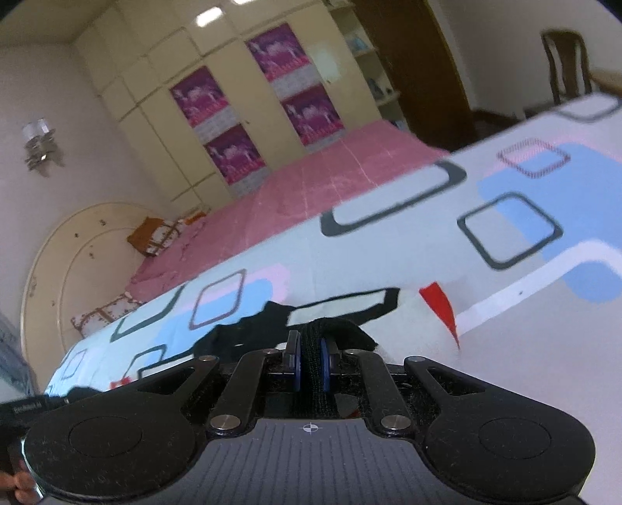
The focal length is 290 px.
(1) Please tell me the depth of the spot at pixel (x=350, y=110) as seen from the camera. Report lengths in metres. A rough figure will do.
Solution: 2.2 m
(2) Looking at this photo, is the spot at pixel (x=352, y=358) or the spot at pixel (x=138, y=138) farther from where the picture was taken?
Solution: the spot at pixel (x=138, y=138)
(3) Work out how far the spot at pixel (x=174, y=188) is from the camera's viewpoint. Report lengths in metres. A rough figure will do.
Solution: 2.4 m
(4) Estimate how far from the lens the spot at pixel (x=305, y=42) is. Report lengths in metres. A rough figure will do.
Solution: 1.8 m
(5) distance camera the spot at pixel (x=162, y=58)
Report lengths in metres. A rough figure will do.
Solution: 1.7 m
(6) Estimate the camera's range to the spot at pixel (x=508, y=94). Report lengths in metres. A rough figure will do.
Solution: 1.9 m
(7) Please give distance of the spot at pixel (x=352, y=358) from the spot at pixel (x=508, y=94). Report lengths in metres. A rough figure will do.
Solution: 3.1 m
